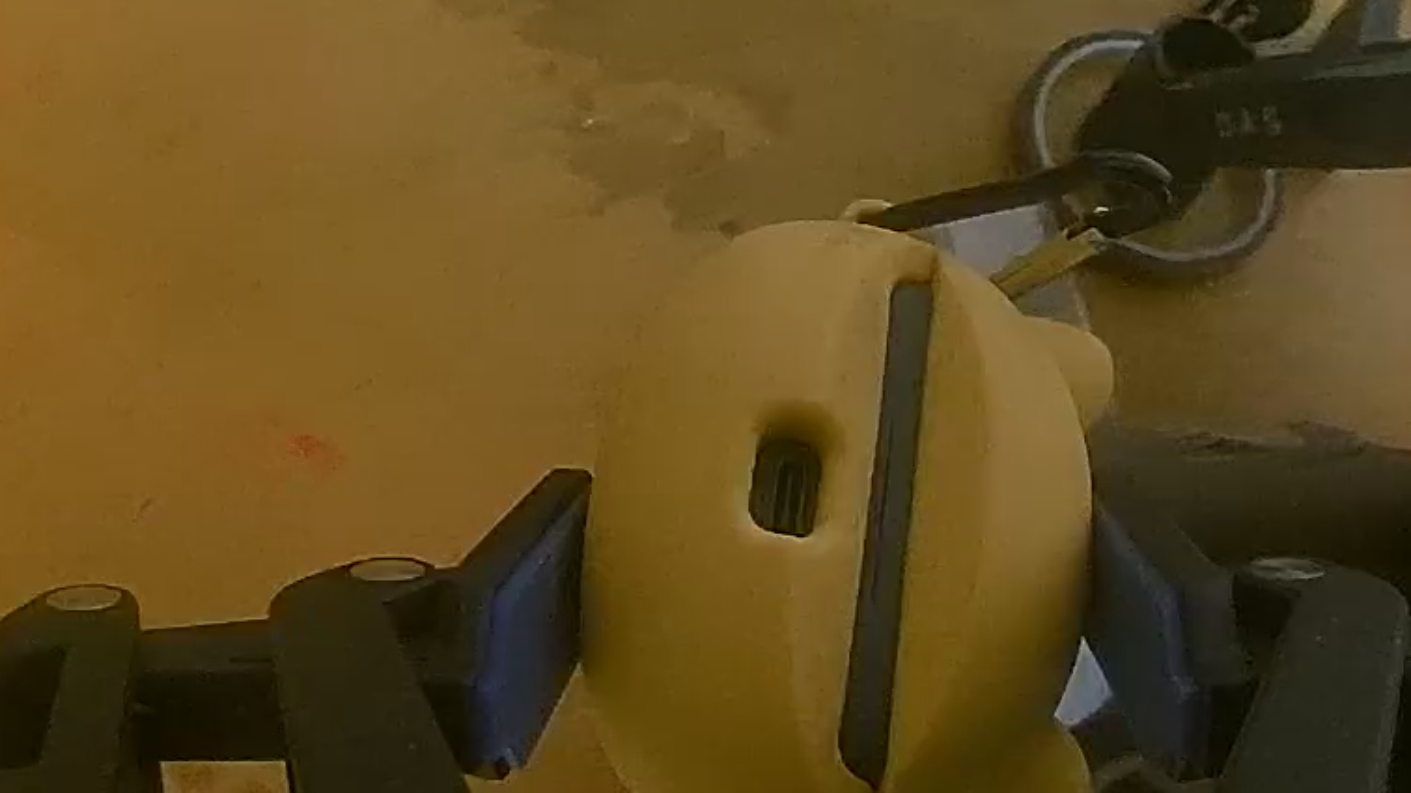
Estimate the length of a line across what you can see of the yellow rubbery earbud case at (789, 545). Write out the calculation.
Real size ~ 4.5 cm
Edge pixels: (587, 535), (1086, 561)
Apparent size = sqrt((1086 - 587)**2 + (561 - 535)**2) = 500 px
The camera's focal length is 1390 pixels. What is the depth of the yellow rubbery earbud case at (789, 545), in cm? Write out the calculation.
Depth = focal length * real size / apparent size = 1390 * 4.5 / 500 = 12.5 cm
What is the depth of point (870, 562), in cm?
11.5
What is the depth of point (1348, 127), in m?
0.277
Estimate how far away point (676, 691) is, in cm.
11.4
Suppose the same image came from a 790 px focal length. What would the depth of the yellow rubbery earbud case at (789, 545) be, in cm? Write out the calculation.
Depth = focal length * real size / apparent size = 790 * 4.5 / 500 = 7.1 cm
